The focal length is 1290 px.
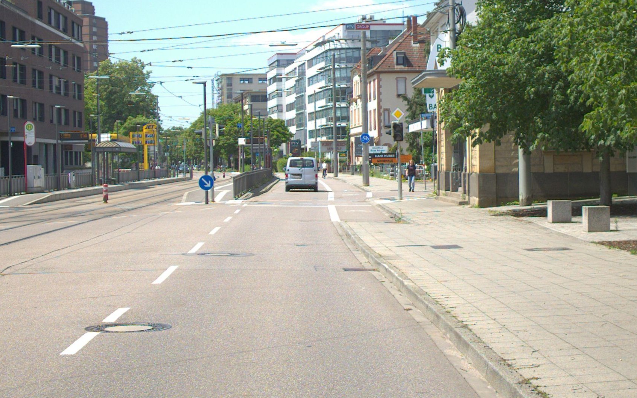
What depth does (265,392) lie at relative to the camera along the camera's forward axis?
8.74m

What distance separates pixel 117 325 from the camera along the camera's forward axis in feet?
40.9

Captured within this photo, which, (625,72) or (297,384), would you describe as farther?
(625,72)

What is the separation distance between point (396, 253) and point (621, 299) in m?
8.62

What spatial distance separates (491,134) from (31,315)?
21.6m

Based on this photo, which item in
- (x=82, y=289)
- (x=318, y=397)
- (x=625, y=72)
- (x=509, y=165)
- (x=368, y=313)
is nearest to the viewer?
(x=318, y=397)

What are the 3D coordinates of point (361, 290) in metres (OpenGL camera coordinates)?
(0.54, -1.15, -16.23)

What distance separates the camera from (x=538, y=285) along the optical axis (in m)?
15.0

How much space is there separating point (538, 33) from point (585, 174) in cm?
821

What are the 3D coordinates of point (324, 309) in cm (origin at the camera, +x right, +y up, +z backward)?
(6, -118, -1386)

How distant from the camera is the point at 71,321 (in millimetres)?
12729

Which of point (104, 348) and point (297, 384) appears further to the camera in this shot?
point (104, 348)

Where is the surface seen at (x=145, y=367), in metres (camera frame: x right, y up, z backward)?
(-1.29, -1.25, -9.63)

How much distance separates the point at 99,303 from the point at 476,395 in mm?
6724

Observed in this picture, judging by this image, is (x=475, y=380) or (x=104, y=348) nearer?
(x=475, y=380)

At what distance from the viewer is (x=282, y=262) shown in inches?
814

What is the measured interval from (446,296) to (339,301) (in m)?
1.33

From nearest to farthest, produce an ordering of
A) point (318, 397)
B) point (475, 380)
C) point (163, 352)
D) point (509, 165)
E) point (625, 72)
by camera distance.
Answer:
1. point (318, 397)
2. point (475, 380)
3. point (163, 352)
4. point (625, 72)
5. point (509, 165)

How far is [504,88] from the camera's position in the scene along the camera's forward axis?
32081mm

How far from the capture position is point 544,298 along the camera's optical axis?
13475 millimetres

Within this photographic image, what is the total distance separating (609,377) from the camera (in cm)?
851

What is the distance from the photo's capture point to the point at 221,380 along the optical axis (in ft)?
30.0

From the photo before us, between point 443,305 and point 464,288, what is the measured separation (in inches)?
70.3
